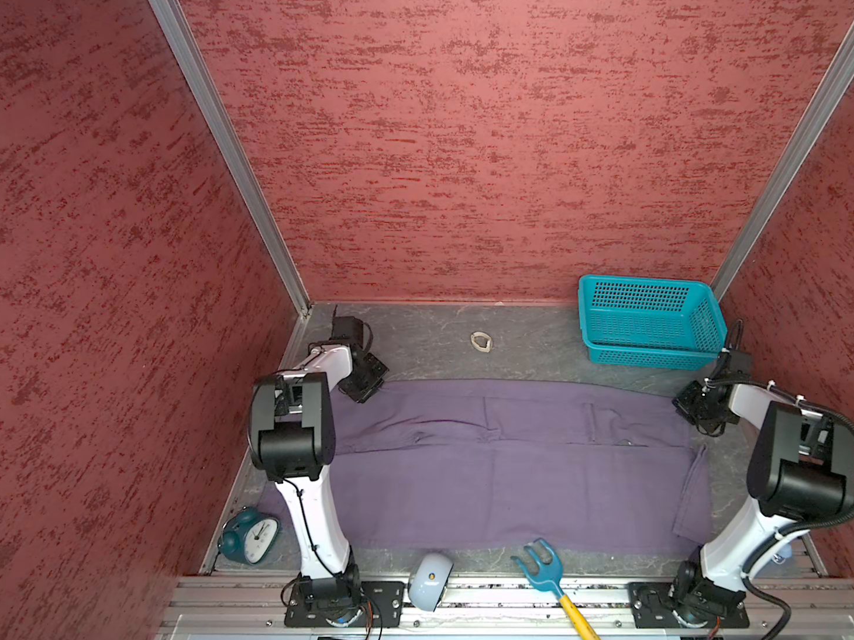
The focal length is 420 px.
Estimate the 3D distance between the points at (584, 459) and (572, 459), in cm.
2.7
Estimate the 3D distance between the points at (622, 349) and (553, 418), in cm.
24.5
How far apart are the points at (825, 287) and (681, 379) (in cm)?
36.0
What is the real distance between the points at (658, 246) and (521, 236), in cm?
36.5
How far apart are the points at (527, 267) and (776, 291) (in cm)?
60.3
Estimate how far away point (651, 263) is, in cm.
116.0
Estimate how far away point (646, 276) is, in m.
1.201
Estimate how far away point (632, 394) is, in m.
1.047
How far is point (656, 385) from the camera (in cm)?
107.5
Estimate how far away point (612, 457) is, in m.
0.940
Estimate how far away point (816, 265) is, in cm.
87.4
